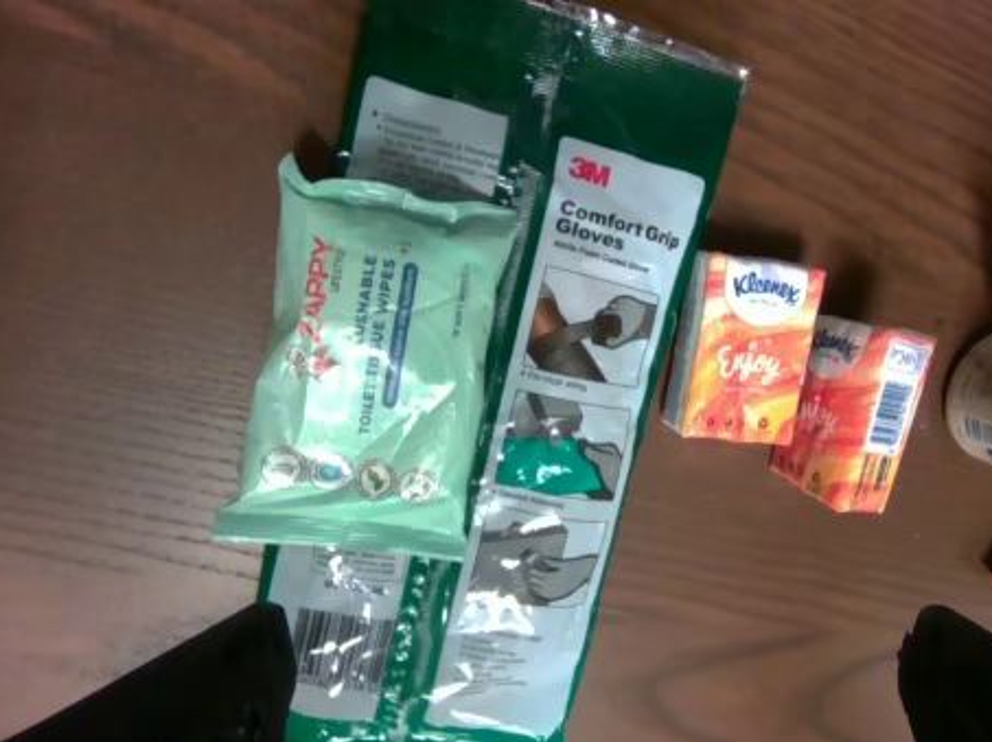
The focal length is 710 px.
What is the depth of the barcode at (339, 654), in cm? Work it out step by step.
Actual size ≈ 2.9 cm
Edge pixels: (335, 686), (345, 616)
Size in the image = √((345 − 335)² + (686 − 616)²) = 71 px
Distance = focal length × actual size ÷ size in the image = 710 × 2.9 ÷ 71 = 29.0 cm
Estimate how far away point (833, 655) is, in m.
0.37
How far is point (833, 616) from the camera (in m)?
0.36
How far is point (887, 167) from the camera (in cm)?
31.3
